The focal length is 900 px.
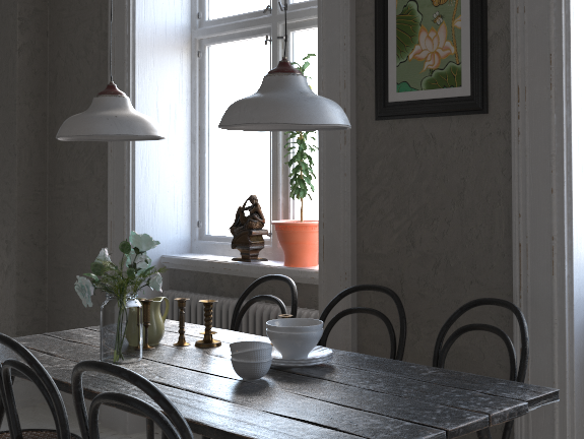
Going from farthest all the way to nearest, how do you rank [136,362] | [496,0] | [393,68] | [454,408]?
[393,68] > [496,0] > [136,362] > [454,408]

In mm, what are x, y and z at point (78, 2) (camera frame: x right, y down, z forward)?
(-1216, -1236, 5096)

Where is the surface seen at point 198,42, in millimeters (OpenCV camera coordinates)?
(-517, -980, 4939)

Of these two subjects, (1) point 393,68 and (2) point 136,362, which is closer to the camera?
(2) point 136,362

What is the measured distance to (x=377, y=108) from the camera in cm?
350

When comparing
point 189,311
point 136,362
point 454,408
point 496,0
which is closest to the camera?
point 454,408

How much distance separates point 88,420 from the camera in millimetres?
2160

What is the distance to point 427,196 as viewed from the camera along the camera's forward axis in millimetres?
3356

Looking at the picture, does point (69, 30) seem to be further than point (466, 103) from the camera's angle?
Yes

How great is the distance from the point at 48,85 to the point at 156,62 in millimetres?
921

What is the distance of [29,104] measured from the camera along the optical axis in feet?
17.3

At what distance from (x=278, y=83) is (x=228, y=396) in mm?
860

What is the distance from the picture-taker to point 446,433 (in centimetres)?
213

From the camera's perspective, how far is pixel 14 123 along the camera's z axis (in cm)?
525

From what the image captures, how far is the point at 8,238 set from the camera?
5.33m

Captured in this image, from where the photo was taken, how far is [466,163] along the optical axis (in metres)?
3.22

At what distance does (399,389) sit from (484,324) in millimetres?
545

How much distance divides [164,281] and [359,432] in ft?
9.53

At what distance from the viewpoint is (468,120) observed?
10.5ft

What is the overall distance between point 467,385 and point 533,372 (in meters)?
0.57

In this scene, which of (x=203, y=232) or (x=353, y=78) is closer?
(x=353, y=78)

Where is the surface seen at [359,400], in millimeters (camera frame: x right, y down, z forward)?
(177, 474, 2398)

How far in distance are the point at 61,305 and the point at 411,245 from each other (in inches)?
103
